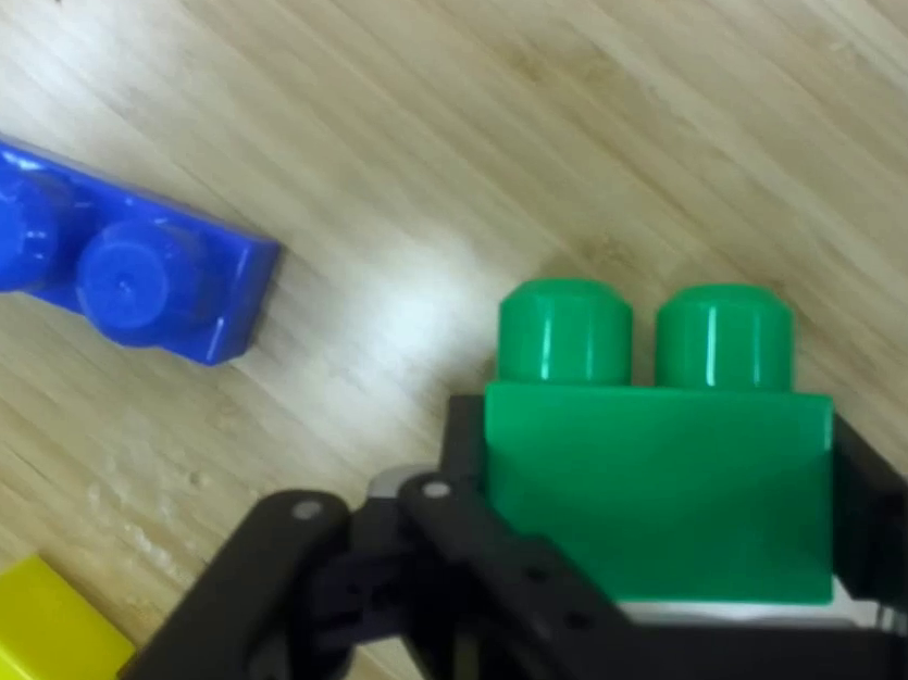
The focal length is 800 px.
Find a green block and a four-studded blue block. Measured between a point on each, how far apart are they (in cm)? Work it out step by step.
Green block: at (669, 476), depth ≈ 14.0 cm
Four-studded blue block: at (40, 231), depth ≈ 16.5 cm
Gap across the image ≈ 13.3 cm
Depth gap = 16.5 - 14.0 = 2.5 cm
Distance = √(gap across the image² + depth gap²) = √(13.3² + 2.5²) = 13.5 cm
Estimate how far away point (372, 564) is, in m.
0.11
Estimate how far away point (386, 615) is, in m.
0.12
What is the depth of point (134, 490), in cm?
21.1
